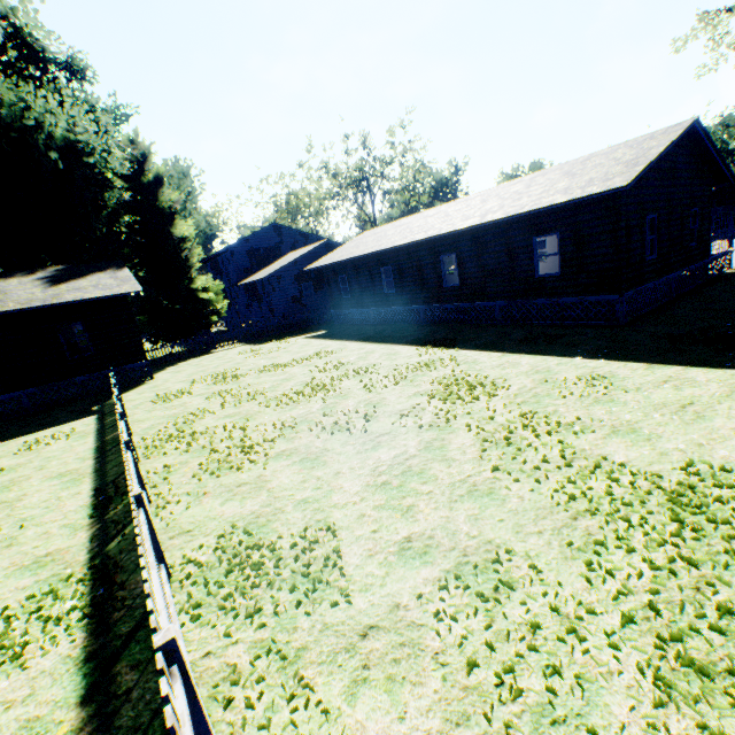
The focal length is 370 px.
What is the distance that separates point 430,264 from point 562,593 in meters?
17.7

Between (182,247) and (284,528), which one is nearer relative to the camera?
(284,528)

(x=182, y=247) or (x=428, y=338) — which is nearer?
(x=428, y=338)

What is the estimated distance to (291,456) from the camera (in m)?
7.57

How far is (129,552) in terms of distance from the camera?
542cm

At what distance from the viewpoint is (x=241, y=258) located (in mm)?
37594

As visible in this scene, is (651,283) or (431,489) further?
(651,283)

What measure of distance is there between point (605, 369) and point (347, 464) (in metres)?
6.99

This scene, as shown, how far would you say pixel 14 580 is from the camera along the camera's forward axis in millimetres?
5270

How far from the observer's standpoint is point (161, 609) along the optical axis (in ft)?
9.35

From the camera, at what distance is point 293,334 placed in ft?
89.6

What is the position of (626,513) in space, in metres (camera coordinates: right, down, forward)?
(3.12, 1.77, 4.43)

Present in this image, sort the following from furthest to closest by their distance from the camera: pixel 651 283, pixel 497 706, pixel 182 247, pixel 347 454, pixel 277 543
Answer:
1. pixel 182 247
2. pixel 651 283
3. pixel 347 454
4. pixel 277 543
5. pixel 497 706

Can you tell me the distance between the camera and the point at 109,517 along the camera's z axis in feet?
21.3

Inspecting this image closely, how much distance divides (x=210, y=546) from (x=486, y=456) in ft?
14.7

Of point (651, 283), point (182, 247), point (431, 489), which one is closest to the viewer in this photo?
point (431, 489)

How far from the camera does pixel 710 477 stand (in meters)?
4.79

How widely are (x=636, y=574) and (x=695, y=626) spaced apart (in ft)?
1.82

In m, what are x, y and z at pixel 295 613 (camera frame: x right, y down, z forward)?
(-0.76, 2.61, 3.90)

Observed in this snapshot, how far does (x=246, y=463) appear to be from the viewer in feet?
25.0

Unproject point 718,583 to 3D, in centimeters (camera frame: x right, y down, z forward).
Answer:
(325, 200, 340)

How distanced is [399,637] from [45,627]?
4.18m

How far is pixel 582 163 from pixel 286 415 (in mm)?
16188
